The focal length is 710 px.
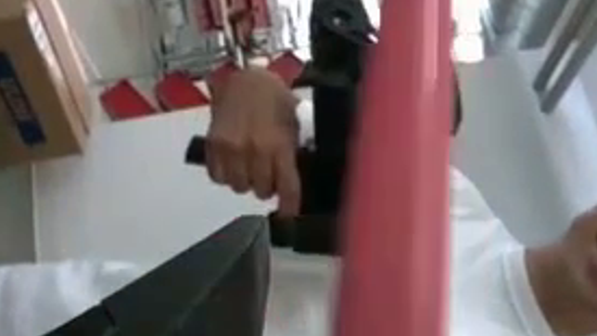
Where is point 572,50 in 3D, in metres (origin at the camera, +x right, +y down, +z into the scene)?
(1.319, -0.564, 3.236)

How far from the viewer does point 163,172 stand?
3630 millimetres

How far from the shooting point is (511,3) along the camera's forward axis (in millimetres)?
3903

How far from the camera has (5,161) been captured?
11.250 feet

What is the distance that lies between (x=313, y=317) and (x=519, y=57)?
11.079 feet

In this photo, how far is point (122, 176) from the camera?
11.910 feet

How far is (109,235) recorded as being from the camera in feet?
11.56

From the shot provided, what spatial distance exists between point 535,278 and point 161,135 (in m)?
3.09

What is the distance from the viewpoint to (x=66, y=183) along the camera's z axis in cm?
363.3

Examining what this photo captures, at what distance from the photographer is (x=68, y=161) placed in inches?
144.61

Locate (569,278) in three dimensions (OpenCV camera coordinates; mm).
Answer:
(295, 121, 742)

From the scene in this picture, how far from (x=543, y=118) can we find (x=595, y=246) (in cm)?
307.5

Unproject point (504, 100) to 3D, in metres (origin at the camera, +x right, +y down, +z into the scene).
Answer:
(1.113, -0.362, 3.679)

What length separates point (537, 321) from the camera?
0.76 m

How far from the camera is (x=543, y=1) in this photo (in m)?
3.73
